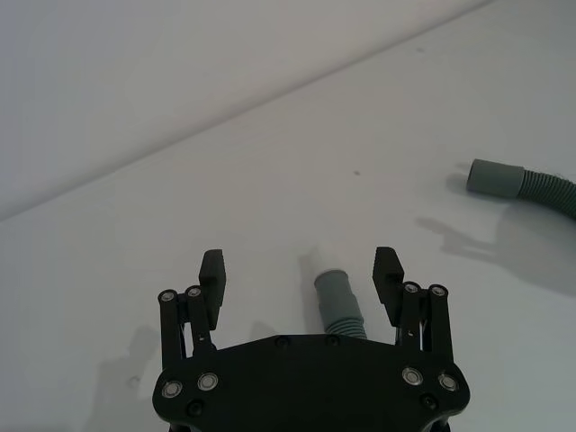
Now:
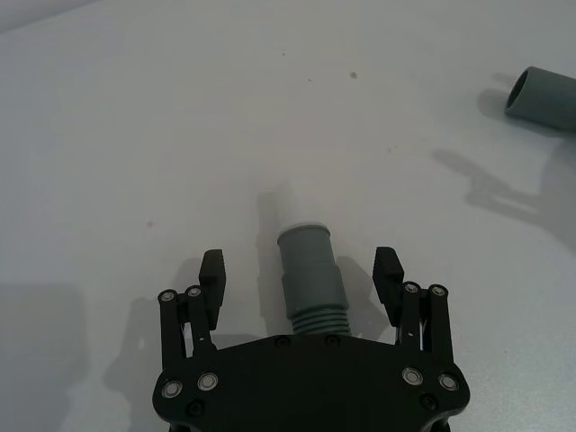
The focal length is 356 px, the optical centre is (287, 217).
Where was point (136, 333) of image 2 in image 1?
hidden
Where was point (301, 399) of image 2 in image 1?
on the gripper
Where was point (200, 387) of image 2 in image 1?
on the gripper
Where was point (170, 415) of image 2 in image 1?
on the gripper
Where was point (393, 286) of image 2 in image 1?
on the gripper
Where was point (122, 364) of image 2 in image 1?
hidden
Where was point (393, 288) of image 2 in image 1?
on the gripper
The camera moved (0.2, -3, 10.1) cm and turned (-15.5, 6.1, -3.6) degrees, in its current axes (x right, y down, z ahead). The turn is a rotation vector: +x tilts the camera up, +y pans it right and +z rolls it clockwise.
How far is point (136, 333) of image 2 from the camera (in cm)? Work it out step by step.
Same point in image 1: hidden, so can't triangulate
Depth ~ 16.8 cm
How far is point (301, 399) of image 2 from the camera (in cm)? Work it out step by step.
Same point in image 1: it moves with the camera, so can't triangulate
Depth ~ 9.8 cm
